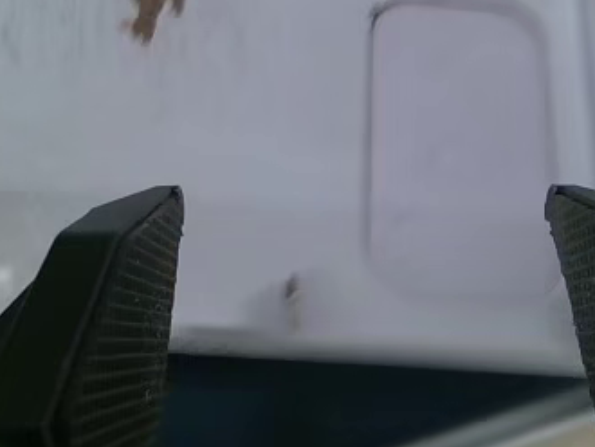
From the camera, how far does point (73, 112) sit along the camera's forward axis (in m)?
0.159

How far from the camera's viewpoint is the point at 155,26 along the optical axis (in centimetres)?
16.5

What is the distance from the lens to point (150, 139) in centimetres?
15.9

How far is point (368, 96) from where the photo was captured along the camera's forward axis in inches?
6.48

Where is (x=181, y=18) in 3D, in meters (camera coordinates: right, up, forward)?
(-0.028, 0.049, 0.166)

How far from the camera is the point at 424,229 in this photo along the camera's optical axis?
0.157m

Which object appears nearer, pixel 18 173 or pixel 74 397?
pixel 74 397

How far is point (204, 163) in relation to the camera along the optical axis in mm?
158

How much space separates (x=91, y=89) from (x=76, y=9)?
0.021 metres

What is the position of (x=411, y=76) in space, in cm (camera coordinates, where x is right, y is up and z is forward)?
(2.7, 3.5, 16.7)

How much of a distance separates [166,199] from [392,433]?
0.270 ft

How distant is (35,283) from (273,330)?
0.271 ft

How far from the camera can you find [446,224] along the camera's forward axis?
0.519ft

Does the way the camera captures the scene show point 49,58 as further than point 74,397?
Yes

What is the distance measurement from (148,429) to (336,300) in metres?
0.073

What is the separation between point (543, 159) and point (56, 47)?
0.116m

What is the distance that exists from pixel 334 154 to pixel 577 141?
59mm

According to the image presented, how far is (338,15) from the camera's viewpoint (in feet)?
0.554

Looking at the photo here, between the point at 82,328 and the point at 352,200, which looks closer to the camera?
the point at 82,328

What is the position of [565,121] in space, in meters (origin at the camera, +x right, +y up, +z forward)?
(0.064, 0.024, 0.167)

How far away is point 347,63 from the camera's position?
166 millimetres
